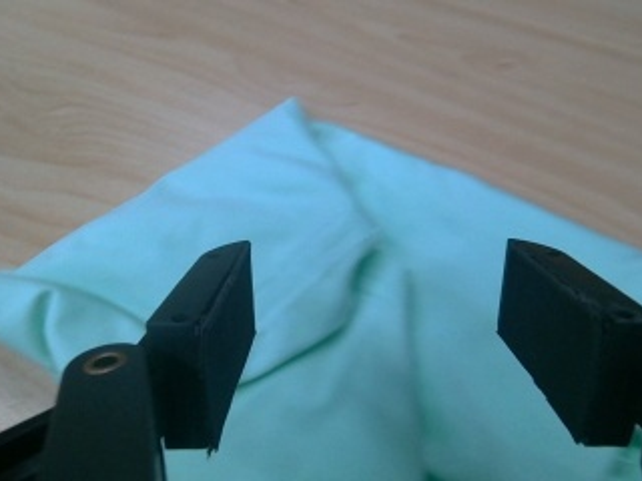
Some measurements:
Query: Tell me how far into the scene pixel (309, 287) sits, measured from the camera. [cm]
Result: 17.0cm
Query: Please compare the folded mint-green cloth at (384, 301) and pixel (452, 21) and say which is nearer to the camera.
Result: The folded mint-green cloth at (384, 301)
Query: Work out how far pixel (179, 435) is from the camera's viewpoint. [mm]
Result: 71mm
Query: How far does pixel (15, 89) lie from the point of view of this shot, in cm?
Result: 24.4cm
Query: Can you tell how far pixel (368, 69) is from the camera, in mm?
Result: 237mm
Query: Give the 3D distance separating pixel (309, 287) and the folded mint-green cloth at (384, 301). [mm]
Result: 29mm
